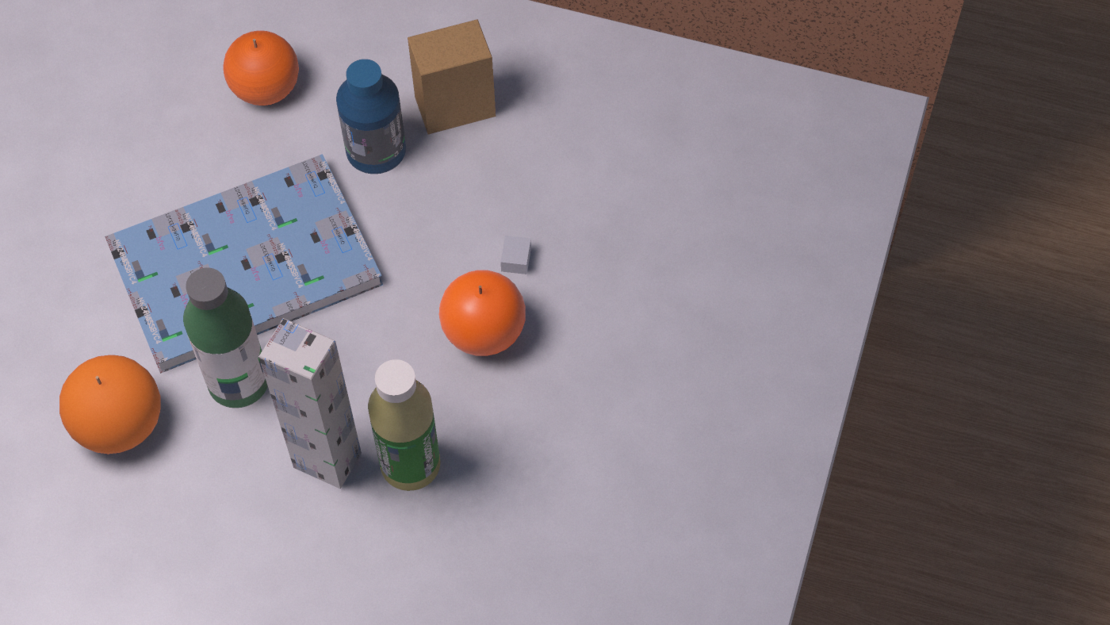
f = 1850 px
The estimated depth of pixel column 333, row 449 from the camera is 1.4 m.
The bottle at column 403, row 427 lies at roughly 1.4 m from the camera.
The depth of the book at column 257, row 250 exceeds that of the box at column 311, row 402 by 0.2 m.
